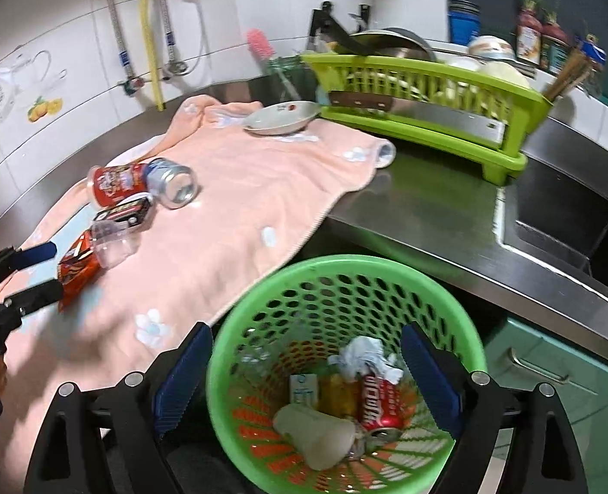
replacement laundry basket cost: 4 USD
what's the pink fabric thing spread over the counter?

A towel or blanket

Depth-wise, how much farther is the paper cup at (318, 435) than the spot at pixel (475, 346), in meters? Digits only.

0.038

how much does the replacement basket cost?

4 USD

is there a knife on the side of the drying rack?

Yes, a large knife is tucked along the front of the rack.

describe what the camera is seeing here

A kitchen counter with a pink cloth holding cans and other empties, a green rack full of dishes by the sink, and a green basket of trash in front of the gripper.

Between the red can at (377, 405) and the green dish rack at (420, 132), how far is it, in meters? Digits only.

0.414

